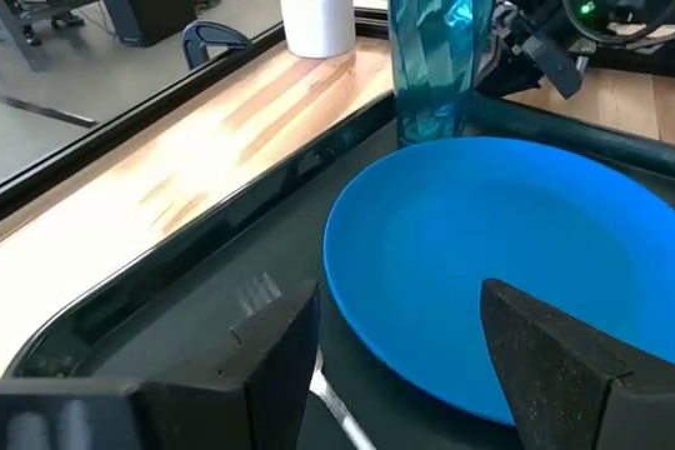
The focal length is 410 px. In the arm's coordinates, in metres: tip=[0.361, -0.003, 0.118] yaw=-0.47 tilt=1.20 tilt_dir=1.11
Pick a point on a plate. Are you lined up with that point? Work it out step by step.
Plate: at (529, 264)
Spot straight below the gripper: below the image
Offset right in the image ≈ 0.096 m
Offset up in the image ≈ 0.122 m
Image right, in the arm's axes = (cos(yaw), sin(yaw)) = (cos(-0.47), sin(-0.47)) = (0.892, -0.453)
Image up, in the arm's axes = (-sin(yaw), cos(yaw)) = (0.453, 0.892)
Move = offset right × image right + offset up × image up = 0.096 × (0.892, -0.453) + 0.122 × (0.453, 0.892) = (0.141, 0.065) m
Target = tip + move = (0.361, -0.003) + (0.141, 0.065) = (0.502, 0.062) m
Distance to move = √(0.141² + 0.065²) = 0.155 m
Lined up (within 0.02 m)? 0.155 ≥ 0.02, so no
